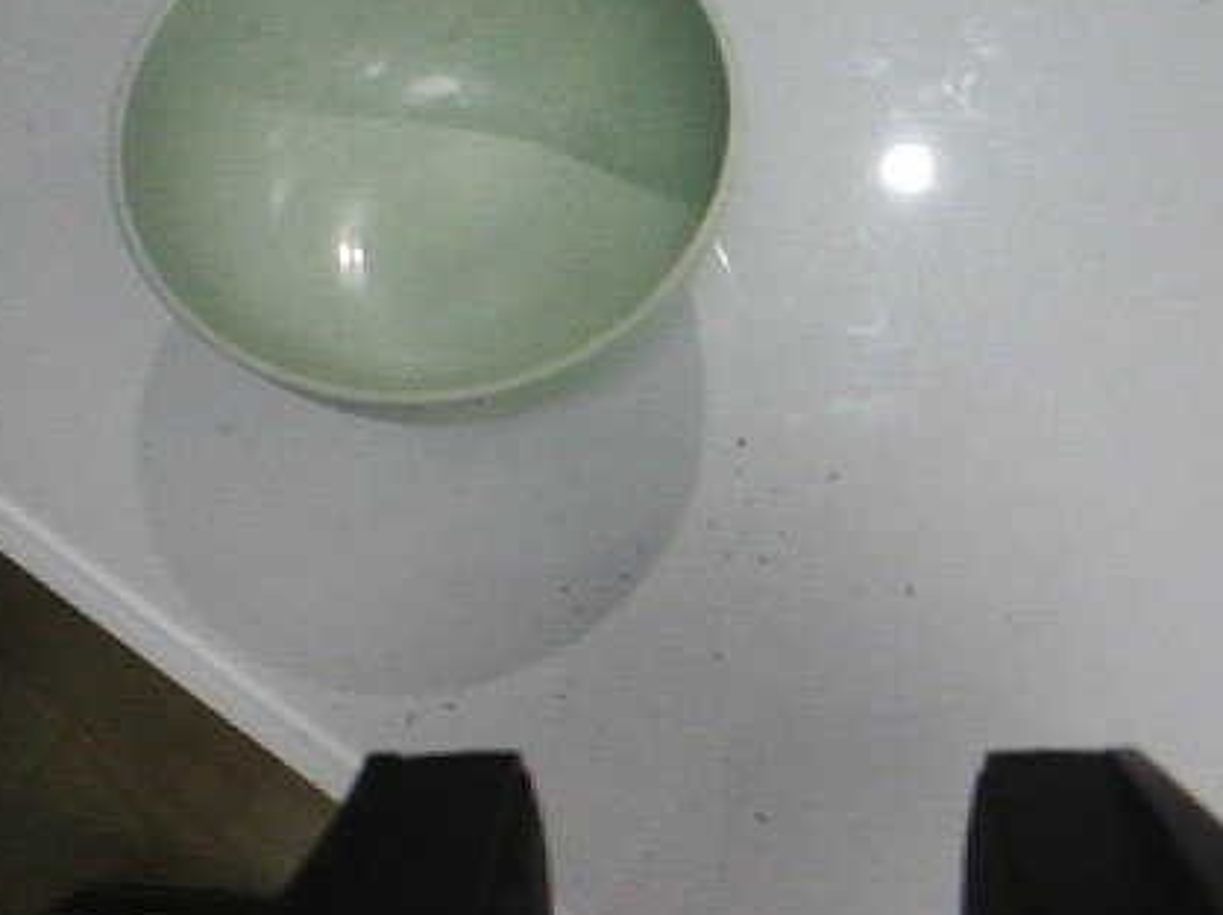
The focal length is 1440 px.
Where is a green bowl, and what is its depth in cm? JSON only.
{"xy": [420, 156], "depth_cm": 36.1}
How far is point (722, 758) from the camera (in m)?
0.325
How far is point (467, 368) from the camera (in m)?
0.347
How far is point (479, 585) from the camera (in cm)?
33.8
